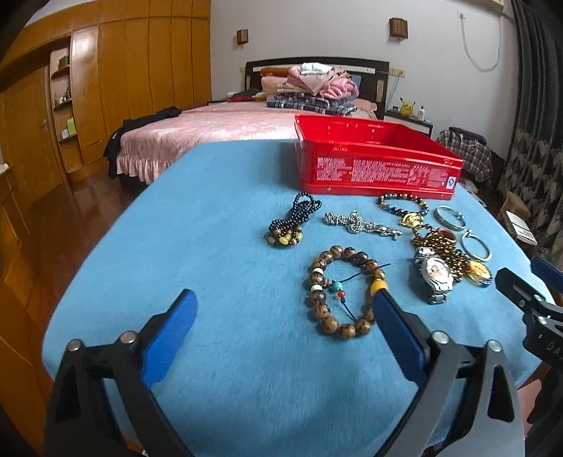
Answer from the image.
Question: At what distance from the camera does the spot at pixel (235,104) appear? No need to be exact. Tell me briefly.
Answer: Roughly 1881 mm from the viewpoint.

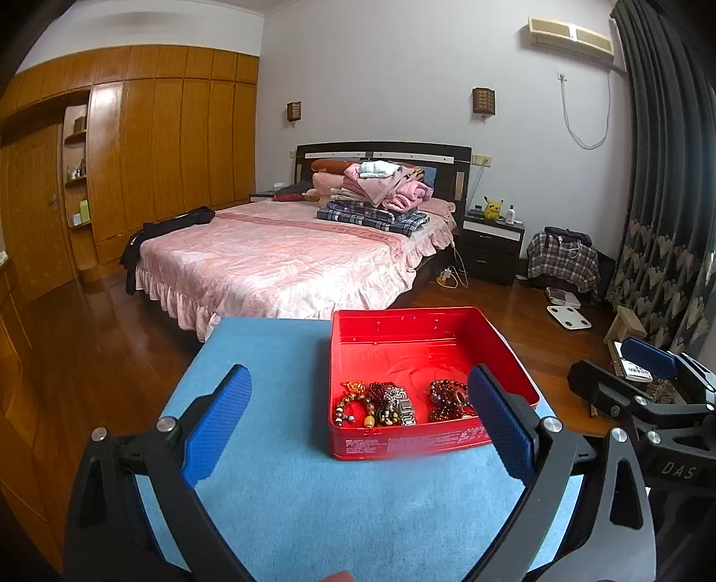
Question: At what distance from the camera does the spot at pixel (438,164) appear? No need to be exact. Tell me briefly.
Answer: Roughly 2126 mm from the viewpoint.

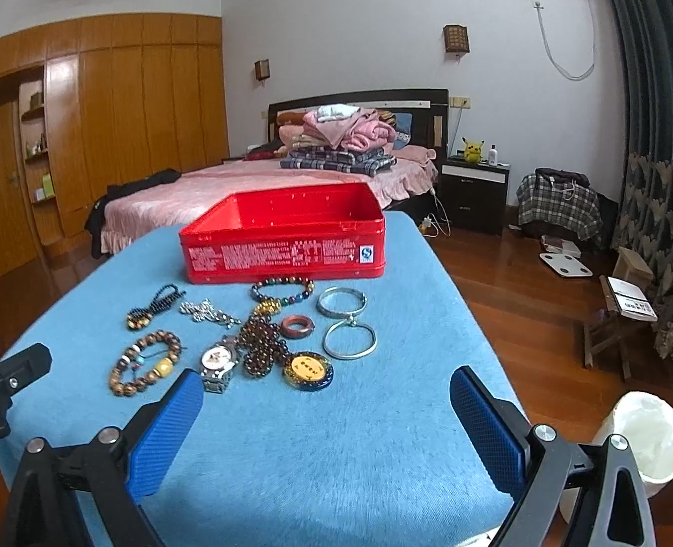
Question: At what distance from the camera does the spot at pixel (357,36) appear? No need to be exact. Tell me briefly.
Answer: Roughly 2143 mm from the viewpoint.

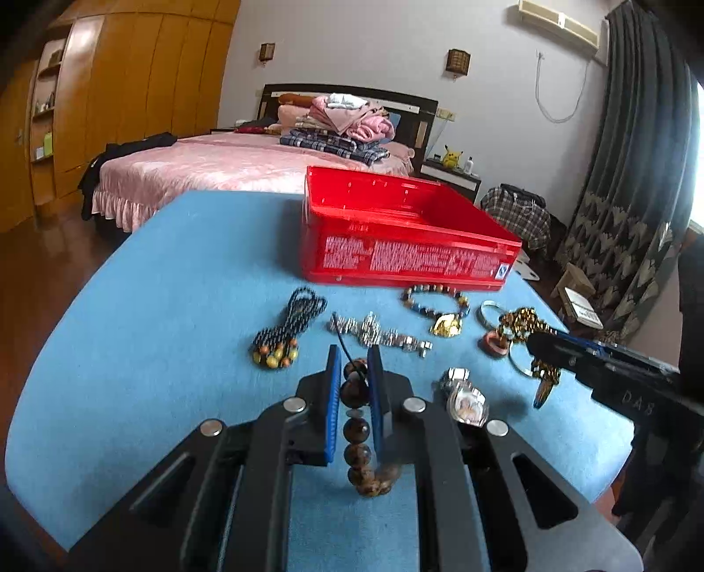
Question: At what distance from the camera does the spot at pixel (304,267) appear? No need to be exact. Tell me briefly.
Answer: Roughly 247 mm from the viewpoint.

